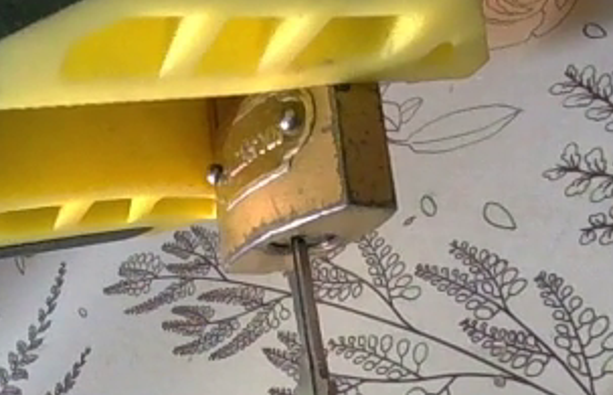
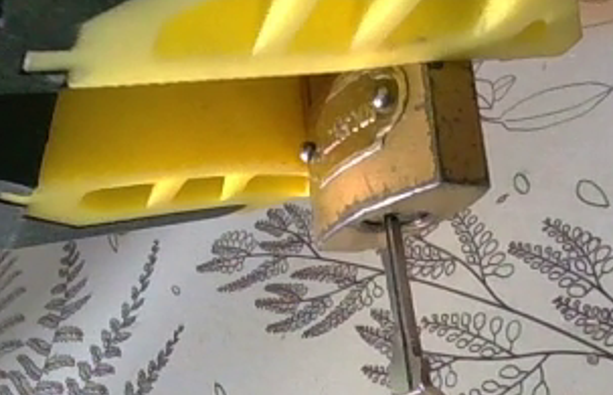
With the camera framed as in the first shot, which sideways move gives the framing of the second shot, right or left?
left

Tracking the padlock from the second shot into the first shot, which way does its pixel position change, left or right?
left

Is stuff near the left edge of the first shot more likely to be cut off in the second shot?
no

